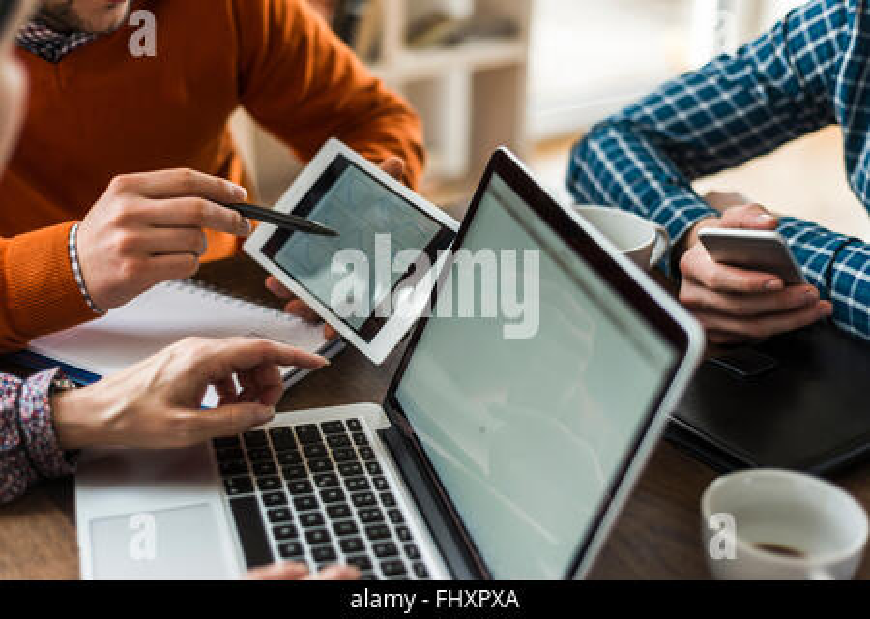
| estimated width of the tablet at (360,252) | 0.14 meters |
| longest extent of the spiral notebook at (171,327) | 0.29 meters |
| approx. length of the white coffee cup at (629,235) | 0.09 meters |
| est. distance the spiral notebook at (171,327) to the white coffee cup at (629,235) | 0.41 meters |
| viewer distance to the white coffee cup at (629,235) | 1.21 meters |
